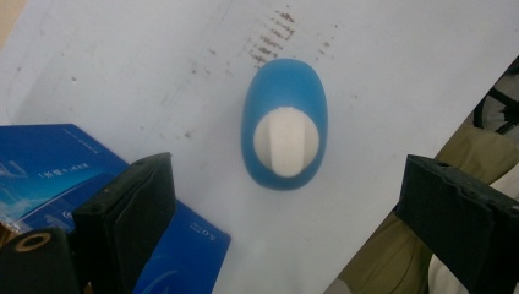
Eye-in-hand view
How wide is the white cap seen at x=285, y=134, for grasping purposes, in centimetres? 3.2 centimeters
What depth does the camera see the white cap seen at x=285, y=134 at, in centimetres? 12.4 centimeters
